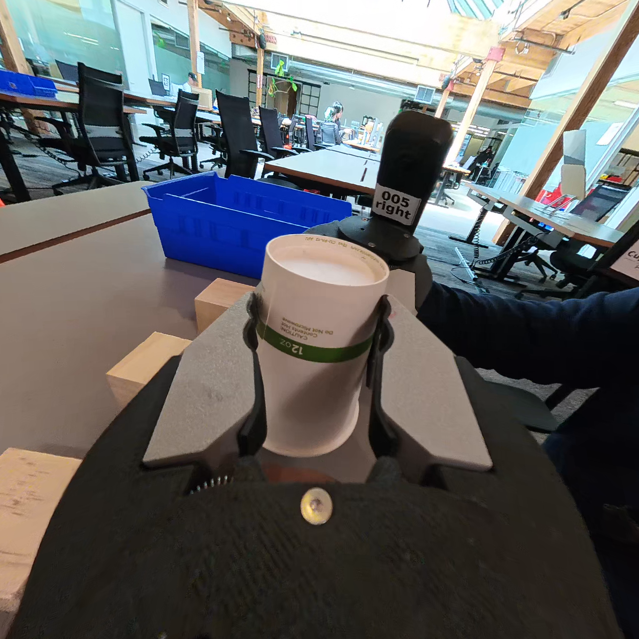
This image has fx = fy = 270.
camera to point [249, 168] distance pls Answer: It's about 205.1 cm away.
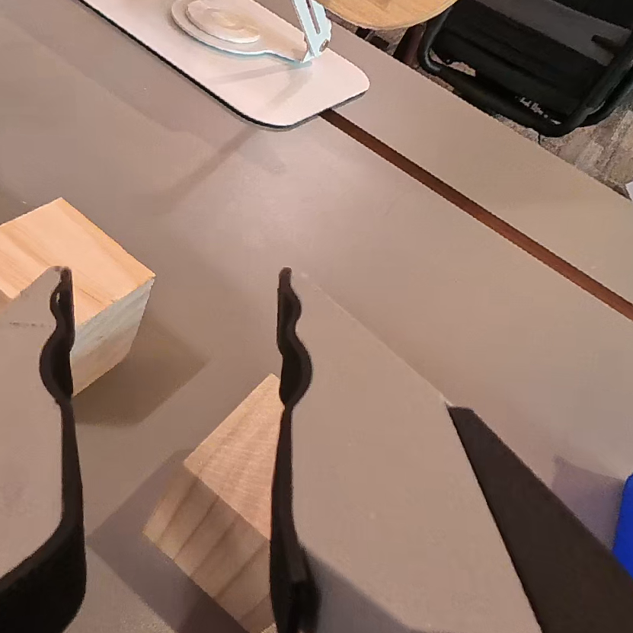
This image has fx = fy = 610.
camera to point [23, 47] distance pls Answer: It's about 36.8 cm away.
